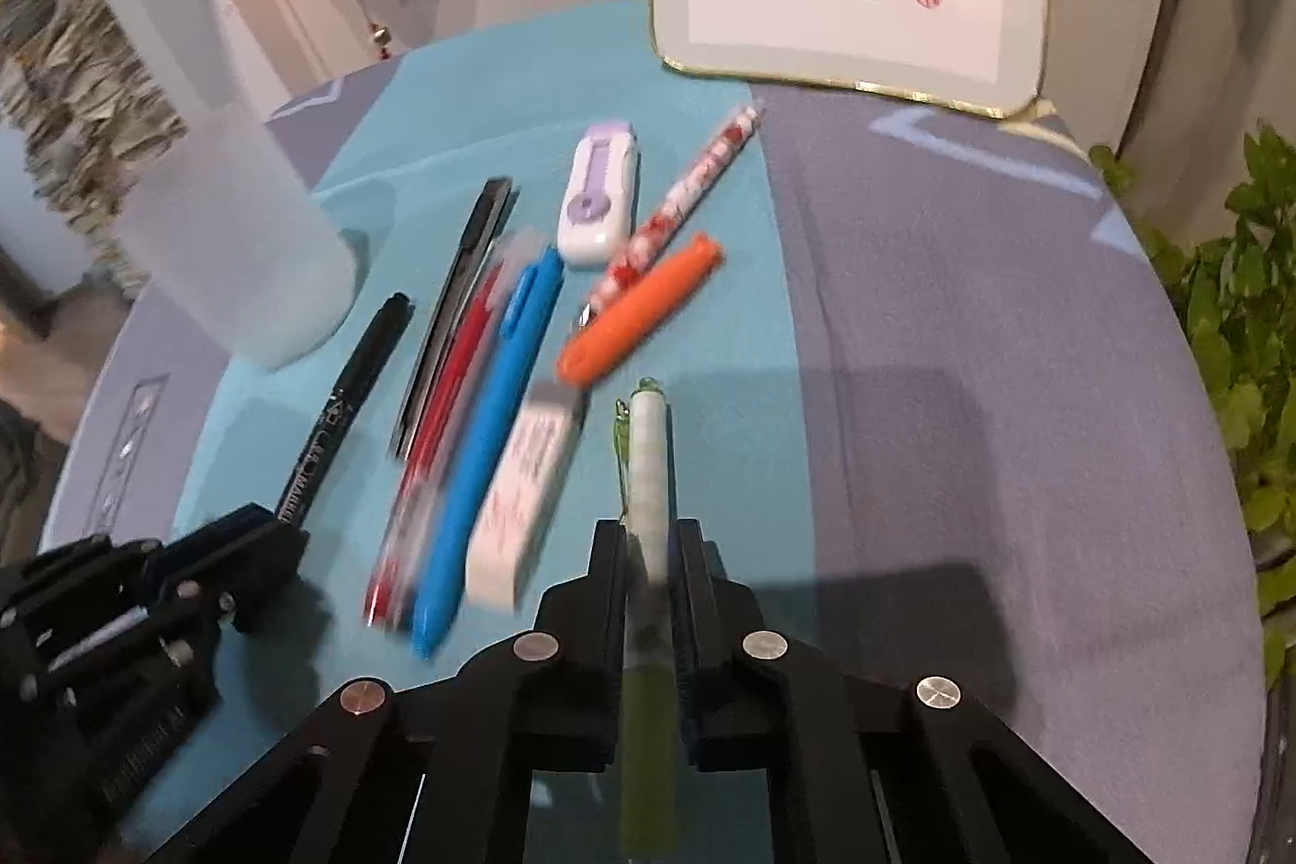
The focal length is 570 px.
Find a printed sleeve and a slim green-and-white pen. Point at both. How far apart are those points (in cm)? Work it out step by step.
Printed sleeve: pixel (527, 490), depth ≈ 14.6 cm
Slim green-and-white pen: pixel (650, 470), depth ≈ 13.5 cm
Difference across the image ≈ 3.3 cm
Depth difference = 14.6 - 13.5 = 1.1 cm
Total distance = √(difference across the image² + depth difference²) = √(3.3² + 1.1²) = 3.5 cm
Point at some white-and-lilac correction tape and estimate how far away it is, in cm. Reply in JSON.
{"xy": [598, 194], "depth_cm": 19.2}
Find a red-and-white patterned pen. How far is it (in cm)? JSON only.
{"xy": [696, 185], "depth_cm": 19.9}
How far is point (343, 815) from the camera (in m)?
0.043
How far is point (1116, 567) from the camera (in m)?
0.107
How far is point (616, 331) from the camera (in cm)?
16.8
